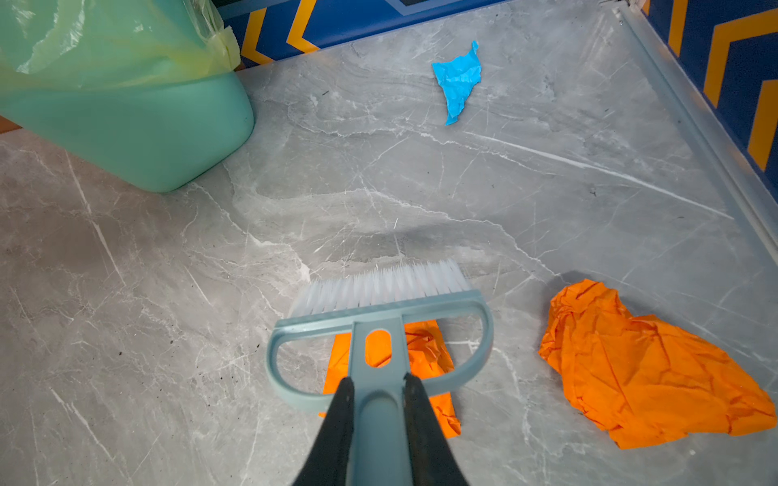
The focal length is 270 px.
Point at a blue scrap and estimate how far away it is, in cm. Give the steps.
Pixel: (458, 75)
Endpoints: (442, 87), (480, 78)
Size in the image = √((480 - 442)² + (87 - 78)²) = 39 px
Real size ≈ 4.9 cm
Distance = focal length · real size / size in the image = 270 · 4.9 / 39 = 33.9 cm
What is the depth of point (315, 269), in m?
0.282
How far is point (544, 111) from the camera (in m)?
0.298
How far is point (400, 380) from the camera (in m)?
0.085
